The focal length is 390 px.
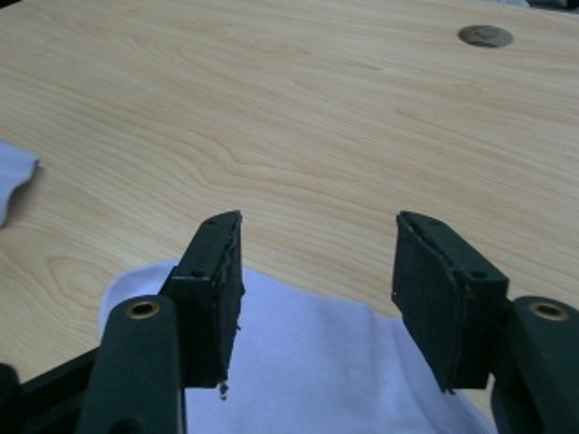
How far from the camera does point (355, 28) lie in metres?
0.39

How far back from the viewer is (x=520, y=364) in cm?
6.3

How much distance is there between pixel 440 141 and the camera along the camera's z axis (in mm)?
266

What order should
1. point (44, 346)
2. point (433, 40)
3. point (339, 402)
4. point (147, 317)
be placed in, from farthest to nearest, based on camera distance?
point (433, 40) > point (44, 346) > point (339, 402) > point (147, 317)

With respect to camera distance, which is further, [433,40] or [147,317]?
[433,40]

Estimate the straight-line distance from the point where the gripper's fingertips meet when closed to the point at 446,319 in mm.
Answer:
44

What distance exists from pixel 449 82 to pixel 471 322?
0.951 ft

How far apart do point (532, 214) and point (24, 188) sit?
315 millimetres

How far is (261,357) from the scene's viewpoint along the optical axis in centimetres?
17.1

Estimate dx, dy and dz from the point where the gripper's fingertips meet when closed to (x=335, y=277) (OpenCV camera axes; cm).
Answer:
(1.6, 2.2, 8.7)

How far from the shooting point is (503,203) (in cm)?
22.6

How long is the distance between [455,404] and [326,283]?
0.248 feet

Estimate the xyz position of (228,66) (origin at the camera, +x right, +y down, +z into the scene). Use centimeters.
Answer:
(-5.5, -13.6, 35.3)

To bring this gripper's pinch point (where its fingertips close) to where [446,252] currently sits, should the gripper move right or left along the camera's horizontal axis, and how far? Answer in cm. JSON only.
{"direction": "right", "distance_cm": 2.4}

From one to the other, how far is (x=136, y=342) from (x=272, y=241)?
157 millimetres

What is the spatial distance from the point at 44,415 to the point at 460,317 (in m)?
0.07

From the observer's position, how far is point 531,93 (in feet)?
0.98

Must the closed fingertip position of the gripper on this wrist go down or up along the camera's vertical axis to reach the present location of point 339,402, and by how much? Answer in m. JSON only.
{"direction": "down", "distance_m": 0.065}

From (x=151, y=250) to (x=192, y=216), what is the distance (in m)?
0.03

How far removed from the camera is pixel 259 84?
0.33 metres

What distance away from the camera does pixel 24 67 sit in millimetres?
373

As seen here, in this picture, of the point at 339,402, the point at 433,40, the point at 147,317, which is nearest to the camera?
the point at 147,317

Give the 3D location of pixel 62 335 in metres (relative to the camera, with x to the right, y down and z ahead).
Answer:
(-0.109, 0.057, 0.185)

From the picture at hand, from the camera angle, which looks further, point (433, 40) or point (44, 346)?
point (433, 40)

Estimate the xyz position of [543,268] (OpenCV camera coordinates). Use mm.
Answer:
(127, 26, 197)

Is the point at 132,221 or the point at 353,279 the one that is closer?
the point at 353,279

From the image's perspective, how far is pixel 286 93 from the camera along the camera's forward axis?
0.32 meters
